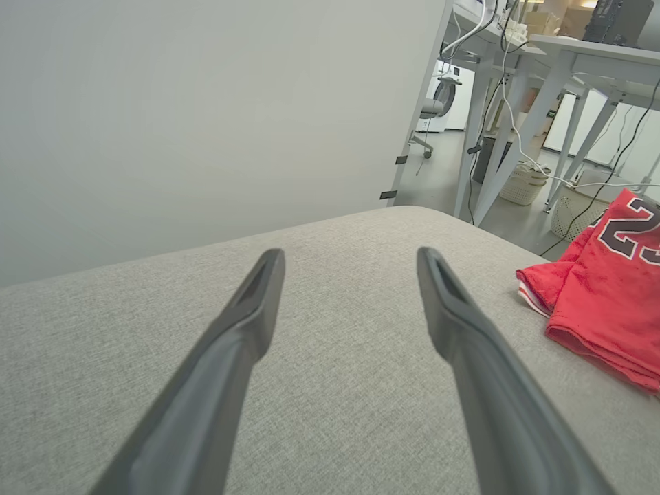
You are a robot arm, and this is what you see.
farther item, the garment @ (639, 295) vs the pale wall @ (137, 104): the pale wall
